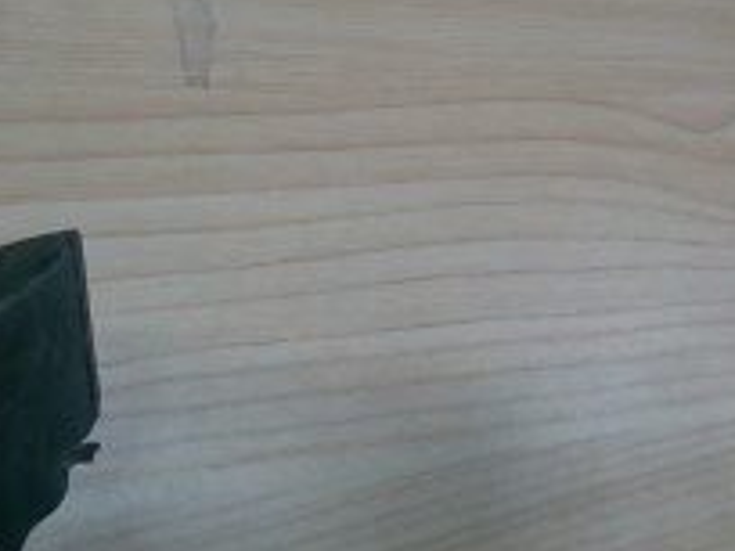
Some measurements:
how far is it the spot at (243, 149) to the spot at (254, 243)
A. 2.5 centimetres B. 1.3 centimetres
A
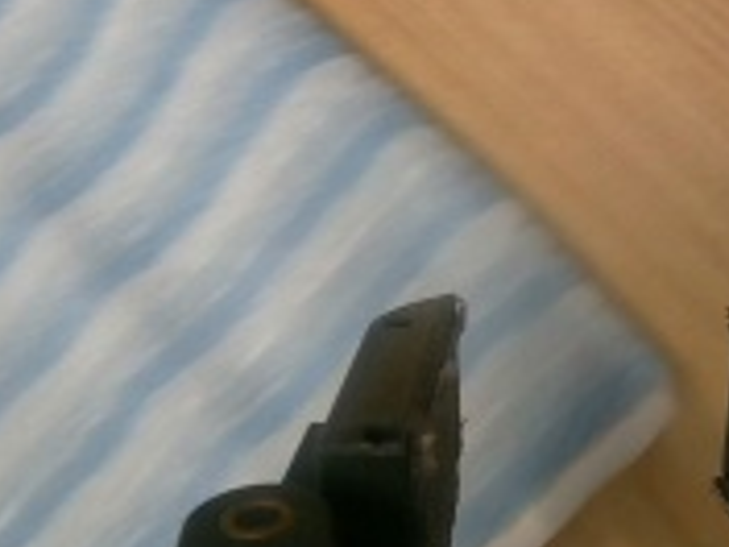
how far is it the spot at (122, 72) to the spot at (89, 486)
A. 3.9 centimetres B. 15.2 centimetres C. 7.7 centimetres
C
